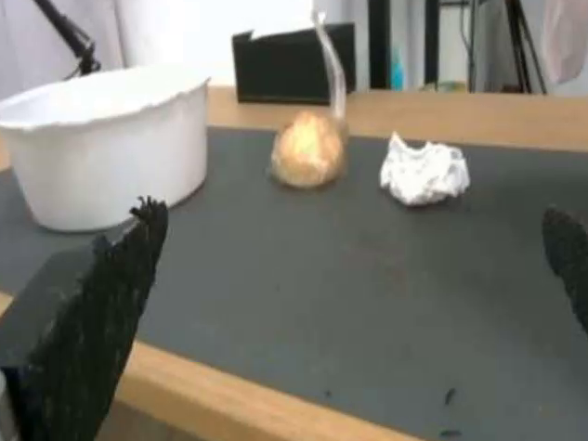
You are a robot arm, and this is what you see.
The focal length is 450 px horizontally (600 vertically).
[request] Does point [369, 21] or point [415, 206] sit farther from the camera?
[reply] Point [369, 21]
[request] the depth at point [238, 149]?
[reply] Approx. 25.0in
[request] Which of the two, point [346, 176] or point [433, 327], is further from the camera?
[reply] Point [346, 176]
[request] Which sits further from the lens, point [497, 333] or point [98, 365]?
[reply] Point [497, 333]
